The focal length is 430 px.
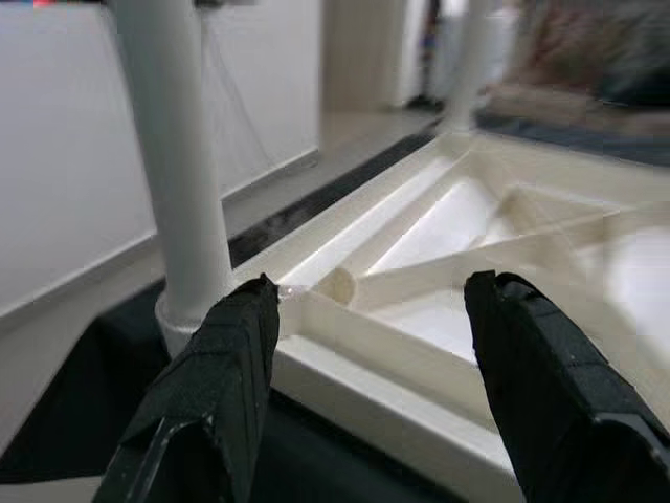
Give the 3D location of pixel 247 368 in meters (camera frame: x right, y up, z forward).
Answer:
(-0.016, -0.021, 0.074)

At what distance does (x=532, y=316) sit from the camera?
0.074m

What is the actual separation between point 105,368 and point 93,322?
0.114 ft

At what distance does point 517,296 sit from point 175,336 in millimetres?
207

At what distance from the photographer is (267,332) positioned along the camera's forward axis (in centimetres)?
9.3

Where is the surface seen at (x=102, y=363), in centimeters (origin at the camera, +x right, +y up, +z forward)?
(-17.1, -8.4, 30.6)

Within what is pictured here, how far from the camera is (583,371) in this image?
6.3 cm

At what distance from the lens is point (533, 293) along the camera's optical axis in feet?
0.268

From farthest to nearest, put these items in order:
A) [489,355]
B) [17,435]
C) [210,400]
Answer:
[17,435] > [489,355] > [210,400]

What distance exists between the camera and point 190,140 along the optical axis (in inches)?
7.81

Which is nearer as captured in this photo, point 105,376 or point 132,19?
point 132,19

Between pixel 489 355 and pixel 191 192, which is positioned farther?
pixel 191 192

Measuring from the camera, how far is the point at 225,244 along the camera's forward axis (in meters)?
0.231

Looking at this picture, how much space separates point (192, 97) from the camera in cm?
19.2

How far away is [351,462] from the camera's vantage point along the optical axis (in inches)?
8.12

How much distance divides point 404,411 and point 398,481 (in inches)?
1.31

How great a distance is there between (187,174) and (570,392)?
187 mm

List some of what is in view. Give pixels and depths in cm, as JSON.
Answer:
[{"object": "corner leg", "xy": [178, 156], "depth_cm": 20.0}]
